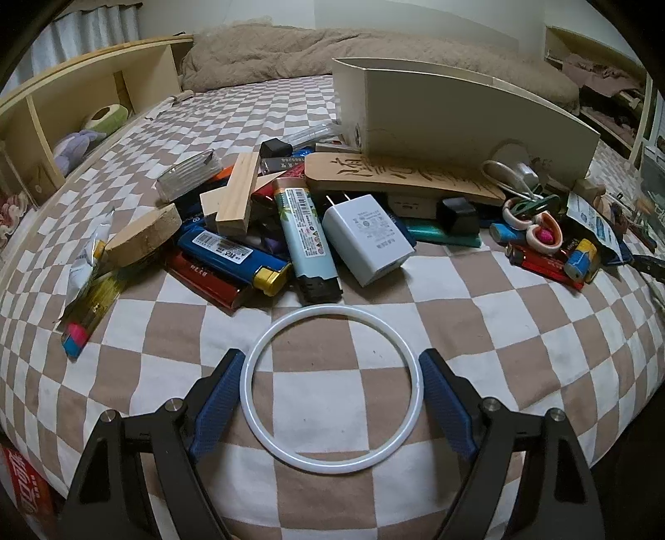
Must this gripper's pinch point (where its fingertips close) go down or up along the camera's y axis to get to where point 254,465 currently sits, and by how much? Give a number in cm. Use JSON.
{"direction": "down", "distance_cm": 4.0}

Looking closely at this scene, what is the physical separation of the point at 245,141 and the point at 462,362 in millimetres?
375

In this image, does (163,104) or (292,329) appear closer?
(292,329)

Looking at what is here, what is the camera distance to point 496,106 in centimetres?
13.7

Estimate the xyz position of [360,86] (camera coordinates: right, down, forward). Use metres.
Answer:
(0.023, -0.147, 0.146)

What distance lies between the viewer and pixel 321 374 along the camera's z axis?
0.368ft

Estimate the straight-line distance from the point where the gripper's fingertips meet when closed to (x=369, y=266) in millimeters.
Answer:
49

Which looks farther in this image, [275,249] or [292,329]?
[275,249]

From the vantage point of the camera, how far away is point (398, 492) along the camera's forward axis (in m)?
0.076

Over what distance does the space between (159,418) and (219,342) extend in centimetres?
6.1

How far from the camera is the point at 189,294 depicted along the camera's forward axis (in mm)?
142

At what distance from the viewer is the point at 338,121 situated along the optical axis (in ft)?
1.087

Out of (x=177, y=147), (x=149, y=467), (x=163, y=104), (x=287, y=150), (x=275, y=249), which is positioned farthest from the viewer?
(x=163, y=104)

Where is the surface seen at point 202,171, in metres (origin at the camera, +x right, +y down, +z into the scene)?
(-0.103, -0.091, 0.173)

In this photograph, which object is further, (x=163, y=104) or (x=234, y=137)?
(x=163, y=104)

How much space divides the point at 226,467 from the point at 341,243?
128 mm

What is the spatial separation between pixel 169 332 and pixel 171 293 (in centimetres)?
3.0

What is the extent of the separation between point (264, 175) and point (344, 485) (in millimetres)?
212

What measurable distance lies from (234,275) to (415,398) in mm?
111

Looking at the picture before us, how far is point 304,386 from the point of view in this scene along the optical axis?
10.9cm

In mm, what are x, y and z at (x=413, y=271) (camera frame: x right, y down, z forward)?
(53, -8, 156)

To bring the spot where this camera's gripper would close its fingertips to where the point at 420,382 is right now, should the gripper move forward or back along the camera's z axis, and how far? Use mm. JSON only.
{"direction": "back", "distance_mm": 25}

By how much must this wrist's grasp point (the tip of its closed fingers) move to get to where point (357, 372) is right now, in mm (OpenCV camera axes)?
(13, 6, -18)

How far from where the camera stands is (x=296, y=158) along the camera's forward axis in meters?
0.204

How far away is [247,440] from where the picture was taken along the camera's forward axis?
9.0cm

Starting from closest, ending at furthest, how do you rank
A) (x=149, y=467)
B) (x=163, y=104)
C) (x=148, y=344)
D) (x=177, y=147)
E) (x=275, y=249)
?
(x=149, y=467), (x=148, y=344), (x=275, y=249), (x=177, y=147), (x=163, y=104)

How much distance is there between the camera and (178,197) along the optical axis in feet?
0.560
